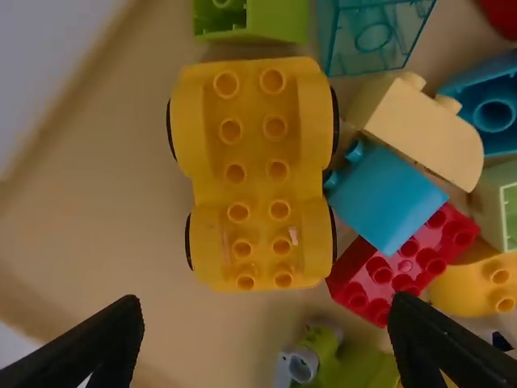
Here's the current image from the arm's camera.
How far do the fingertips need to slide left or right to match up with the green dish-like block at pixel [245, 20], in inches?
0.3 in left, roughly.
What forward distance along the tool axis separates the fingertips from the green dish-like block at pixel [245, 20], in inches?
I'd say 2.1 in.
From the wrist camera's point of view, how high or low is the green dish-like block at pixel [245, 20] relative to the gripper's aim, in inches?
Approximately 3.1 in up.
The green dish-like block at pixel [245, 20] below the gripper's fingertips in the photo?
No.
